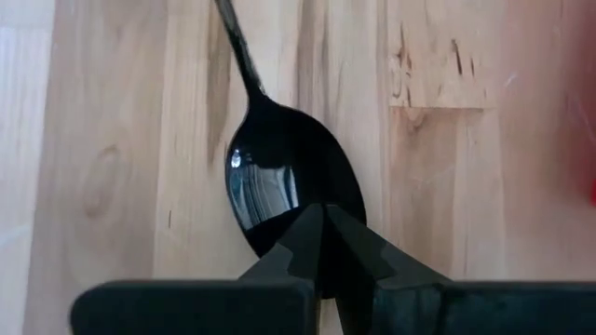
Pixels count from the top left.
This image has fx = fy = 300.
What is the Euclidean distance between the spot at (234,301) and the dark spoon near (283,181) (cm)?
Somewhere around 7.7 cm.
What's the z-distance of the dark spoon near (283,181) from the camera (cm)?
11.0 cm or so.
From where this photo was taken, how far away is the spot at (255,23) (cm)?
Depth: 11.8 cm.
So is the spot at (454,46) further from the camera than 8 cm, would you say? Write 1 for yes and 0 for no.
1
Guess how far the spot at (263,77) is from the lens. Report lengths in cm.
Depth: 11.6 cm.
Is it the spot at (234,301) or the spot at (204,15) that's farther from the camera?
I'd go with the spot at (204,15).
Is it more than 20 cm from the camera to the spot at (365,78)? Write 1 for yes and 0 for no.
0
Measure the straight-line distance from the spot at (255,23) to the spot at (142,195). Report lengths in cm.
About 7.8 cm, straight-line.
